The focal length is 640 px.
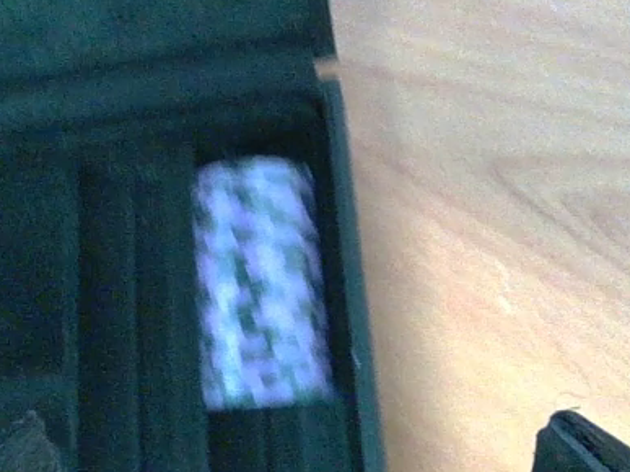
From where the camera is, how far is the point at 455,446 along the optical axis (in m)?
0.21

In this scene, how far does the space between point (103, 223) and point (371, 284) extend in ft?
0.32

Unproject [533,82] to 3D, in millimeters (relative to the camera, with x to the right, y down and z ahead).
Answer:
(79, -56, 233)

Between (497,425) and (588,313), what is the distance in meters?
0.05

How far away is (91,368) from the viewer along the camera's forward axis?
21.1 centimetres

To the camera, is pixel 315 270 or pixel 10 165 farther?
pixel 10 165

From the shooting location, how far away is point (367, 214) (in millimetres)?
230

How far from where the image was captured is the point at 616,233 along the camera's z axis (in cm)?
21.7

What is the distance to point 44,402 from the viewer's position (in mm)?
208

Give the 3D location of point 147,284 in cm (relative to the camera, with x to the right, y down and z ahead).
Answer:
(-5.9, 1.7, 22.2)

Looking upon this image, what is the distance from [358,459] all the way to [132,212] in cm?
11.6

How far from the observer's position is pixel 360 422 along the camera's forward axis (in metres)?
0.18

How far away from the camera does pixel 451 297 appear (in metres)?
0.22

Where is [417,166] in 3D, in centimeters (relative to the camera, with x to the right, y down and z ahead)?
(3.7, -2.5, 23.2)

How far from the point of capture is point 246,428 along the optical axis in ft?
0.66

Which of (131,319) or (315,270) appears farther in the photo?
(131,319)

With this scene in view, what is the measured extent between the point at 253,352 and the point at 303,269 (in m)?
0.03

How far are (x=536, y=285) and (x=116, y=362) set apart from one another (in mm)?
144

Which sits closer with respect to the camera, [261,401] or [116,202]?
[261,401]

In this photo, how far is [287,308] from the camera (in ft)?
0.60
